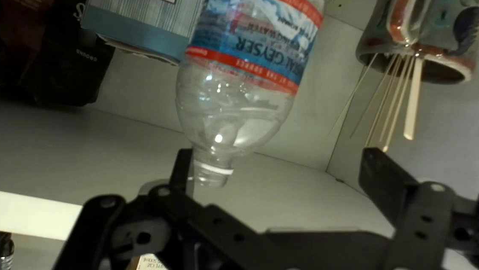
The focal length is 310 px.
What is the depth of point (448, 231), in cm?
8.6
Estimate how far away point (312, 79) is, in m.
0.428
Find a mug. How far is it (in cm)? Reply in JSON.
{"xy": [428, 25], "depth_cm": 20.2}
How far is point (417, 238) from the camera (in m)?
0.082
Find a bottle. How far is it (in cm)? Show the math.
Position in the image: (242, 66)
Opposite edges: (189, 45), (299, 84)
Size in pixels = √((299 - 189)² + (84 - 45)²) = 117 px
Real size ≈ 5.6 cm
Distance from the camera = focal length × real size / size in pixels = 310 × 5.6 / 117 = 14.8 cm
